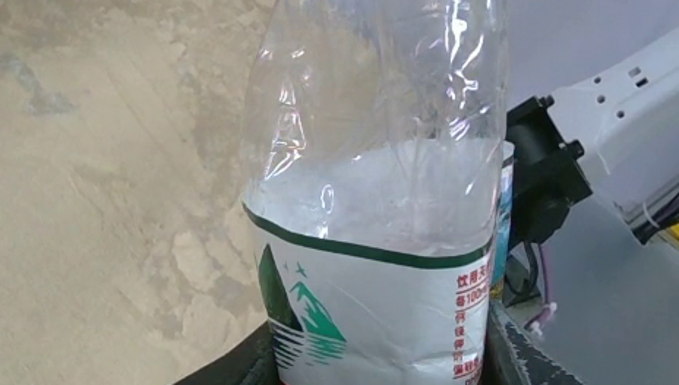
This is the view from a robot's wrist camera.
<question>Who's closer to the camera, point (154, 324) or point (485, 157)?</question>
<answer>point (485, 157)</answer>
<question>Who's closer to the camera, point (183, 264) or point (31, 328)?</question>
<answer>point (31, 328)</answer>
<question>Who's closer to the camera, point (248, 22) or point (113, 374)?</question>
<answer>point (113, 374)</answer>
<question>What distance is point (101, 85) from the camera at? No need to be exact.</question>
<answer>around 46 cm</answer>
